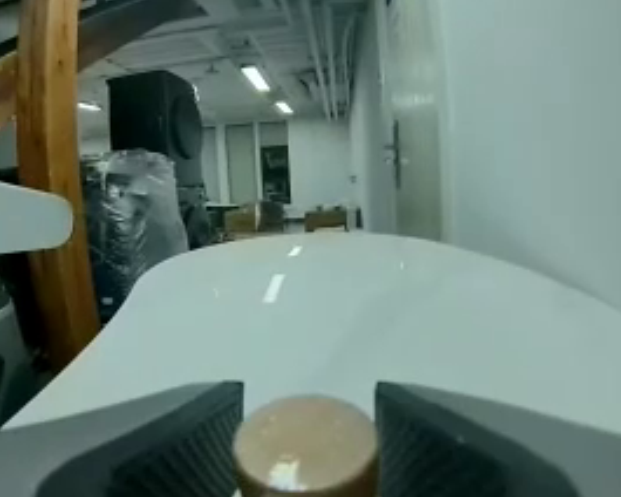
Input: How much farther from the camera is the point at 296,45 than the point at 78,62?
Output: Approx. 188.1 cm
Input: Work out whether the point at 162,104 or the point at 17,341 is the more distant one.
Output: The point at 162,104
Input: Estimate depth: the point at 118,230.
Output: Approx. 134.3 cm
